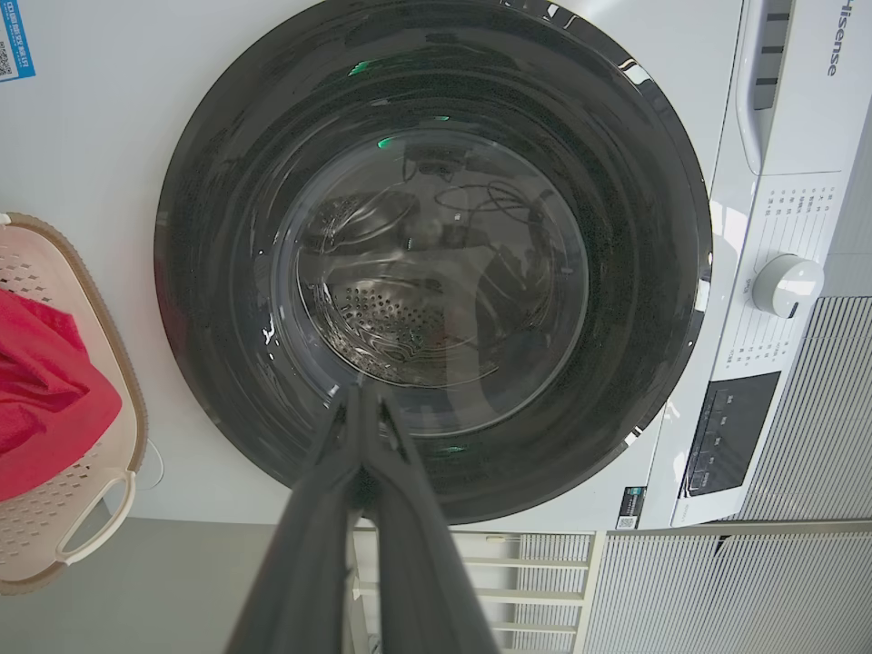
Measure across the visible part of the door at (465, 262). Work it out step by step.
Physical size ≈ 44.0 cm
Opposite edges: (154, 262), (708, 262)
Size in pixels = 708 − 154 = 554 px
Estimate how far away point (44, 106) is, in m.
0.367
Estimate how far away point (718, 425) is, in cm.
42.8
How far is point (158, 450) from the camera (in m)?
0.499
